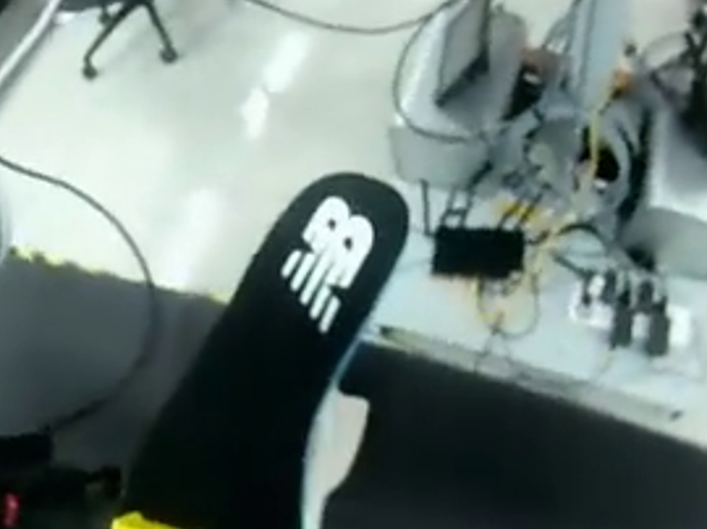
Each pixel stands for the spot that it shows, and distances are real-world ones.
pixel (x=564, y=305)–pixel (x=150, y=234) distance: 115cm
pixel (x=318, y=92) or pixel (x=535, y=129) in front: pixel (x=535, y=129)
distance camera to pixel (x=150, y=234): 157cm
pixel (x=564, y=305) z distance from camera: 111cm
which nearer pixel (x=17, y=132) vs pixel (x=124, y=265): pixel (x=124, y=265)
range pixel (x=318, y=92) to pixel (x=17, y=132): 133cm
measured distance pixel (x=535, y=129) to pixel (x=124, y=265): 117cm
